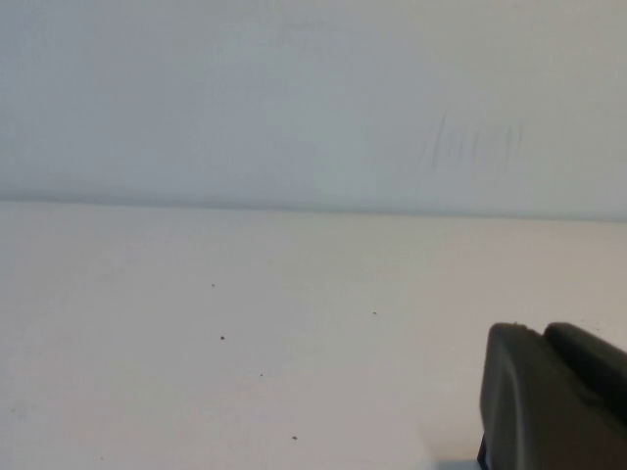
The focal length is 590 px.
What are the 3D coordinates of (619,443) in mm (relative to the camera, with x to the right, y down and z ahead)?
(32, 21, 61)

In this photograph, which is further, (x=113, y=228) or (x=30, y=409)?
(x=113, y=228)

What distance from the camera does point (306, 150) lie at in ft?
2.17

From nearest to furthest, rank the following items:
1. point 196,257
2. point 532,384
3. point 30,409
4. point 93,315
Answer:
point 532,384 < point 30,409 < point 93,315 < point 196,257

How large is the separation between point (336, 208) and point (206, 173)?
0.16 meters

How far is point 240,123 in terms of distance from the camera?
638mm

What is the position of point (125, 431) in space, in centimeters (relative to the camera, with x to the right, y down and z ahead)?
(-11.0, 11.3, 35.8)

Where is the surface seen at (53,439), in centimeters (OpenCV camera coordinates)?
(-14.9, 11.4, 34.6)

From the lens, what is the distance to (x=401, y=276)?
582mm

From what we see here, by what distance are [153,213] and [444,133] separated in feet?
1.12

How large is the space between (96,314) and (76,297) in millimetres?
32

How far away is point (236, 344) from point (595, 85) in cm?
49.9

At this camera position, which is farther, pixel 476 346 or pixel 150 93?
pixel 150 93

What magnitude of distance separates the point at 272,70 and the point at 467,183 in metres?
0.27

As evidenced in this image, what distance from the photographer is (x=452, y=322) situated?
1.663ft

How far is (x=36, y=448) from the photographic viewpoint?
33.8cm

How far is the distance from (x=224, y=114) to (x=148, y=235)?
5.96 inches

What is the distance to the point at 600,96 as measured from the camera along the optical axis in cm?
67.2

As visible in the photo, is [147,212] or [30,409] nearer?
[30,409]

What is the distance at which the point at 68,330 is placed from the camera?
43.9 cm

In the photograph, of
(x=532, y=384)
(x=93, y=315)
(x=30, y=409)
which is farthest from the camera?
(x=93, y=315)

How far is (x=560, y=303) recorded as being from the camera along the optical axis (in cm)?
55.5

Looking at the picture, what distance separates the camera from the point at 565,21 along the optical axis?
62.2 cm
